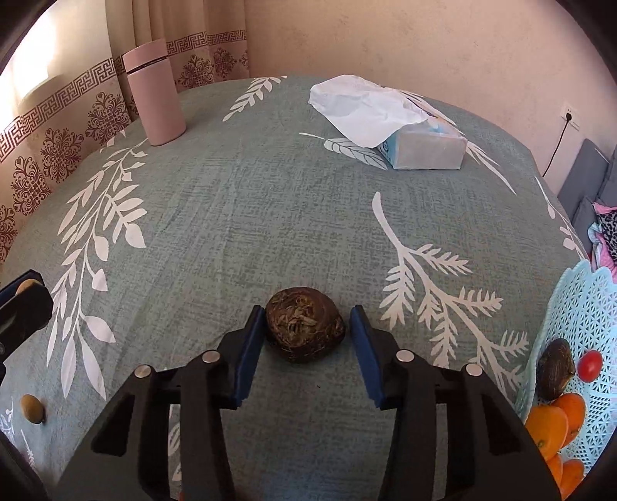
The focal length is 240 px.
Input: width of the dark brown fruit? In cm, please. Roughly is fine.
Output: 4 cm
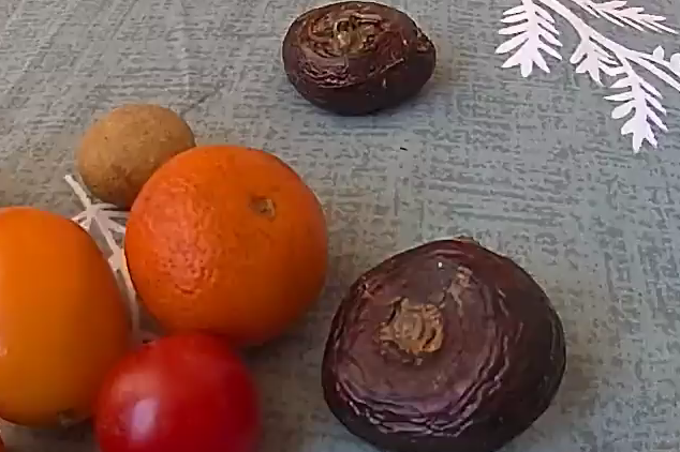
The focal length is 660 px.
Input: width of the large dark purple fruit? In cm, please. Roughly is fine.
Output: 4 cm
